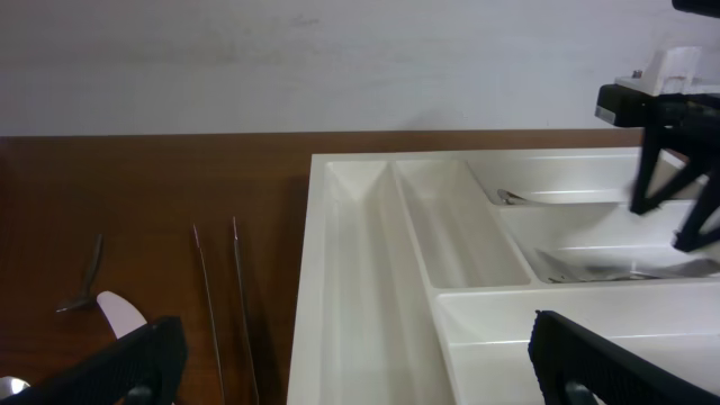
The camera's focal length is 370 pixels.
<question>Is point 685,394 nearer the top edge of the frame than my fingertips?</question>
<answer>No</answer>
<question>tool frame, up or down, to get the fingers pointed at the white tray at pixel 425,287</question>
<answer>Down</answer>
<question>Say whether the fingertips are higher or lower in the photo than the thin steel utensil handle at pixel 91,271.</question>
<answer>Lower</answer>
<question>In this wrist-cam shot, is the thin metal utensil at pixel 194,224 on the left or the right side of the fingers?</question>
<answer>Left</answer>
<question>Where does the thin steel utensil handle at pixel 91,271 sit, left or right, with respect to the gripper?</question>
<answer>Left</answer>
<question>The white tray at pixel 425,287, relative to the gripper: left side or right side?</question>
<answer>Right</answer>
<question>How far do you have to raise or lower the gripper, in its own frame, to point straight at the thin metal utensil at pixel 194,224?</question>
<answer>12.4 cm down</answer>
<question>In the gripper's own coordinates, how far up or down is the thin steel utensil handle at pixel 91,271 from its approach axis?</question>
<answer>13.4 cm down</answer>
